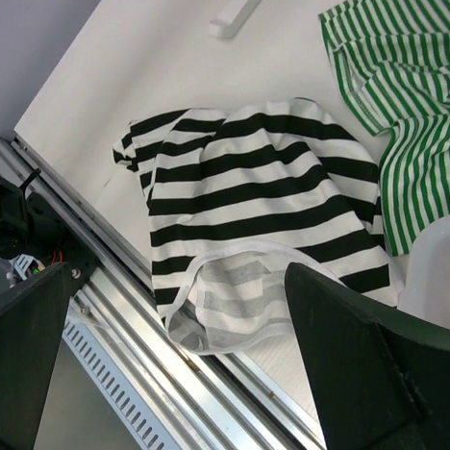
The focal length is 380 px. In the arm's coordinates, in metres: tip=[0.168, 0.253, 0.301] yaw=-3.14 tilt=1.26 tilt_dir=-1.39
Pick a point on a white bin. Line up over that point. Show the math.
White bin: pixel (443, 293)
Going straight down, the gripper lands at: (312, 324)
Error right in the image ≈ 0.115 m
Error up in the image ≈ 0.017 m
Image right, in the arm's axes = (cos(yaw), sin(yaw)) = (cos(-3.14), sin(-3.14)) = (-1.000, -0.002)
Image up, in the arm's axes = (-sin(yaw), cos(yaw)) = (0.002, -1.000)
Move = error right · image right + error up · image up = 0.115 · (-1.000, -0.002) + 0.017 · (0.002, -1.000) = (-0.115, -0.017) m
New position = tip + move = (0.168, 0.253) + (-0.115, -0.017) = (0.053, 0.236) m
Length of the move = √((-0.115)² + (-0.017)²) = 0.116 m
Lined up already (within 0.02 m)? 0.116 ≥ 0.02, so no
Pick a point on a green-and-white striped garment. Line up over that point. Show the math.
Green-and-white striped garment: pixel (405, 46)
Going straight down, the gripper lands at: (312, 324)
Error right in the image ≈ 0.133 m
Error up in the image ≈ 0.273 m
Image right, in the arm's axes = (cos(yaw), sin(yaw)) = (cos(-3.14), sin(-3.14)) = (-1.000, -0.002)
Image up, in the arm's axes = (-sin(yaw), cos(yaw)) = (0.002, -1.000)
Move = error right · image right + error up · image up = 0.133 · (-1.000, -0.002) + 0.273 · (0.002, -1.000) = (-0.132, -0.273) m
New position = tip + move = (0.168, 0.253) + (-0.132, -0.273) = (0.036, -0.020) m
Length of the move = √((-0.132)² + (-0.273)²) = 0.303 m
Lined up already (within 0.02 m)? 0.303 ≥ 0.02, so no
